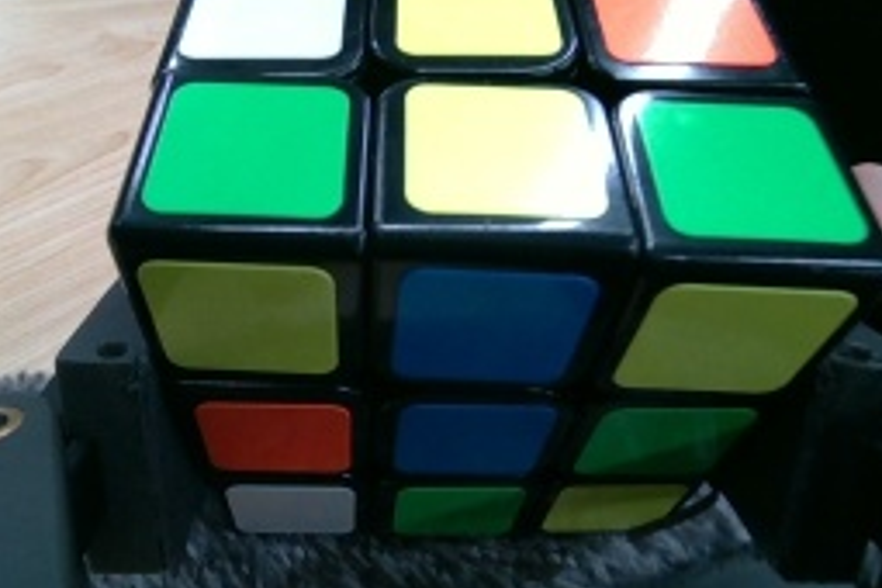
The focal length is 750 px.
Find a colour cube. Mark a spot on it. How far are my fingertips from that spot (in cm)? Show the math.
Where the fingertips would meet: pixel (434, 312), depth ≈ 11.2 cm
Colour cube: pixel (503, 250), depth ≈ 6.1 cm
Forward = object depth - fingertip depth = 6.1 - 11.2 = -5.1 cm
Right of the fingertips ≈ 0.1 cm
Down from the fingertips ≈ -0.8 cm
Distance = √(forward² + right² + down²) = √((-5.1)² + 0.1² + (-0.8)²) = 5.2 cm
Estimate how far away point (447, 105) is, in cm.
6.9
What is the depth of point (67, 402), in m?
0.072
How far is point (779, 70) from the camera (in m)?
0.073
